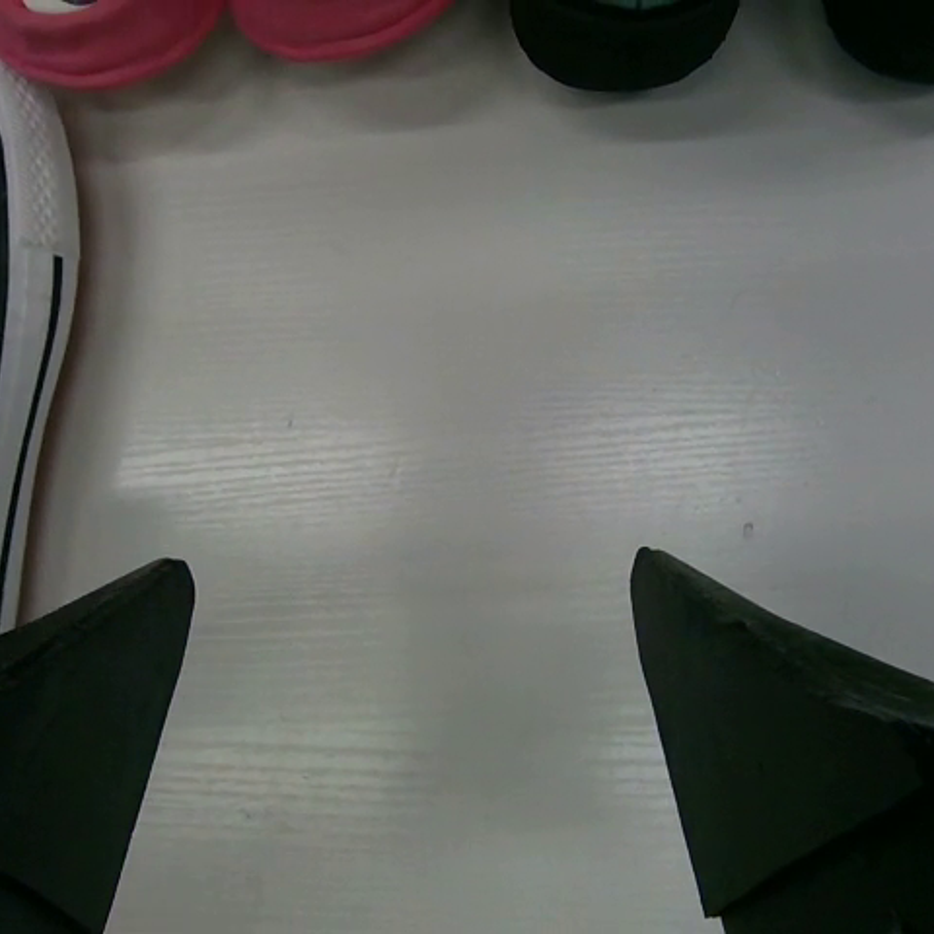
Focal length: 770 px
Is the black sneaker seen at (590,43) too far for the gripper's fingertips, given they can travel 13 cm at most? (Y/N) Y
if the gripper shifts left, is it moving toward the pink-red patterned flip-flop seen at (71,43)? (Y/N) Y
